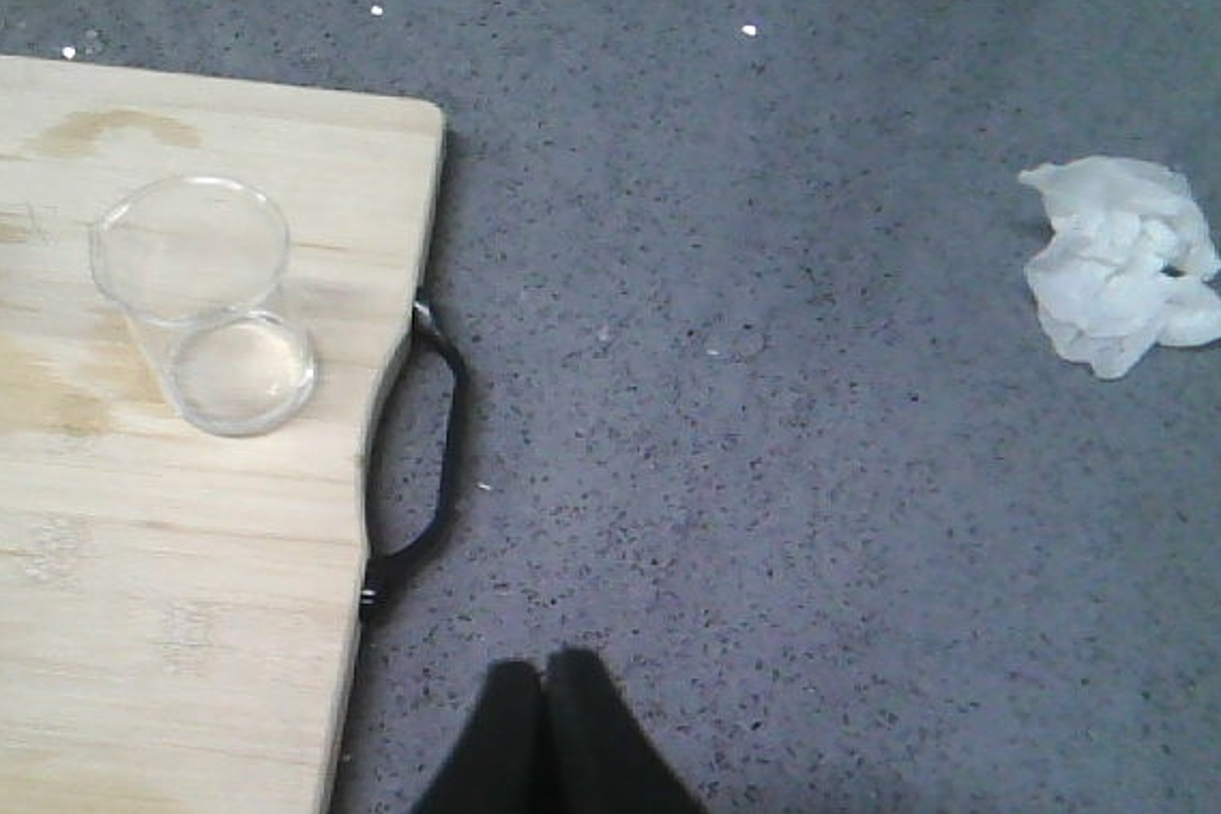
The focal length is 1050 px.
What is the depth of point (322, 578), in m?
0.290
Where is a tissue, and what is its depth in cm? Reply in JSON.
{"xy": [1125, 269], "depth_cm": 36.1}
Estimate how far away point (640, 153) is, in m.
0.399
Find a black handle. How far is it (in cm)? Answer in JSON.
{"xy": [385, 570], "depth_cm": 29.8}
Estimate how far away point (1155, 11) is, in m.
0.453
